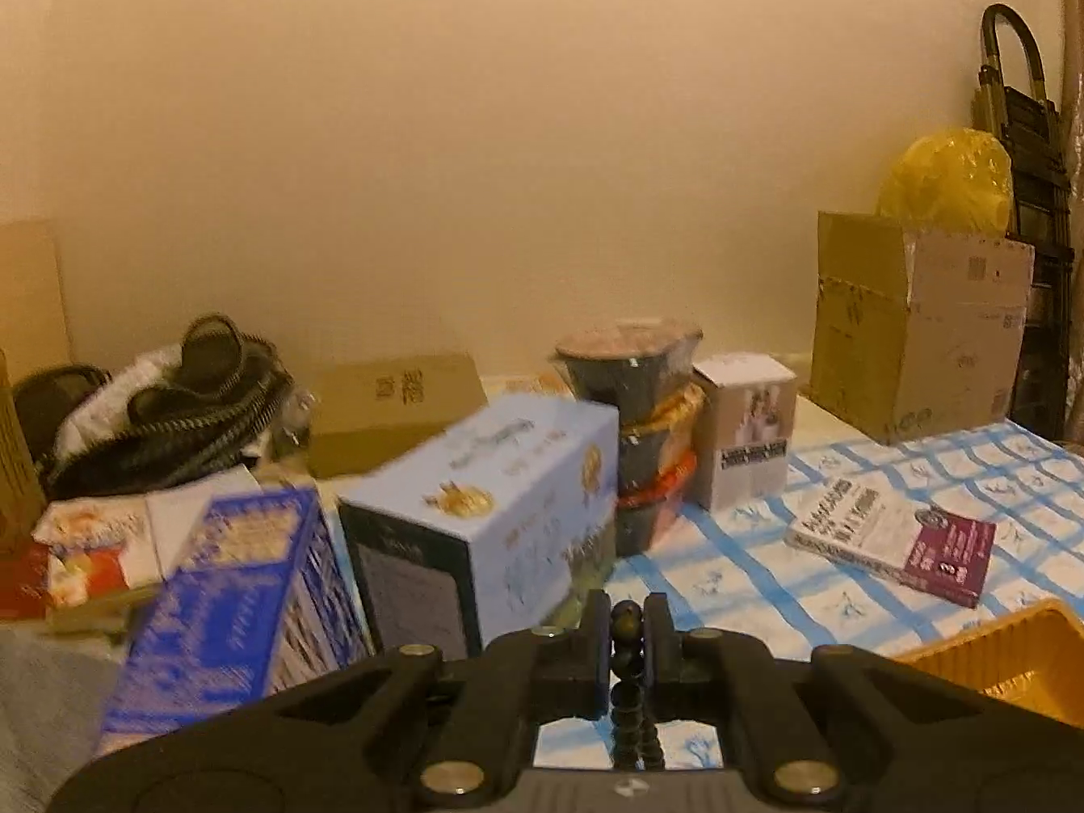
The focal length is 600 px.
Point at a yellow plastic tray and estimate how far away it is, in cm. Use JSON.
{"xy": [1034, 659], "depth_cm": 44.5}
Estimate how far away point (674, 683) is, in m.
0.094
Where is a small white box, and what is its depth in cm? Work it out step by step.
Position in the image: (747, 422)
Opposite edges: (744, 500), (745, 353)
Size in the image = sqrt((745 - 744)**2 + (500 - 353)**2) = 147 px
True size ~ 20.1 cm
Depth = focal length * true size / size in the image = 600 * 20.1 / 147 = 82.0 cm
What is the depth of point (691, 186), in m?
1.216
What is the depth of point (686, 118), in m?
1.150
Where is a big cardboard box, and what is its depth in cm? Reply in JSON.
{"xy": [922, 316], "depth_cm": 92.9}
